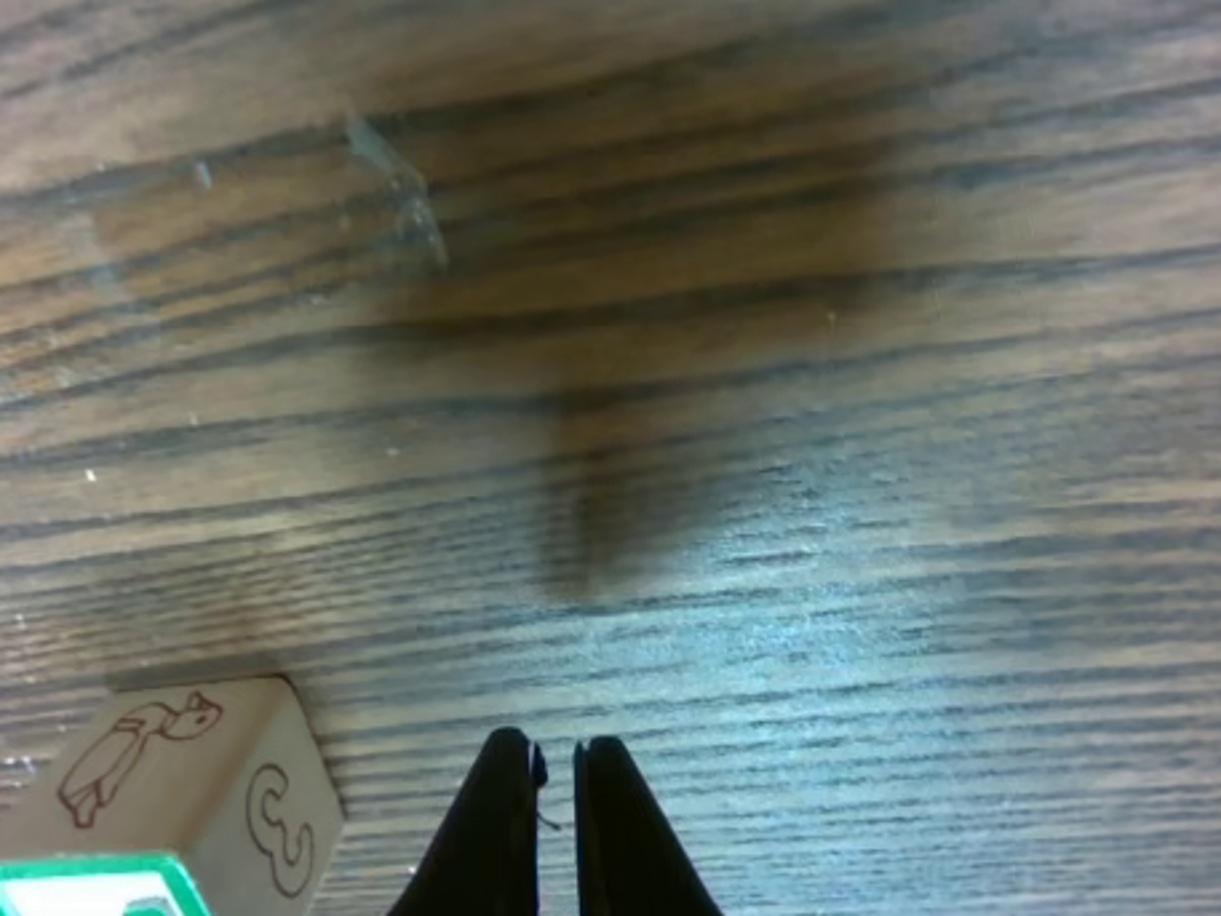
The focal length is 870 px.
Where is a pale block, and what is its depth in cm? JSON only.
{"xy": [164, 842], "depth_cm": 9.8}
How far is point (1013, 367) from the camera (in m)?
0.09
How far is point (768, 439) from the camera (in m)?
0.10
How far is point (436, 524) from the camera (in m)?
0.11
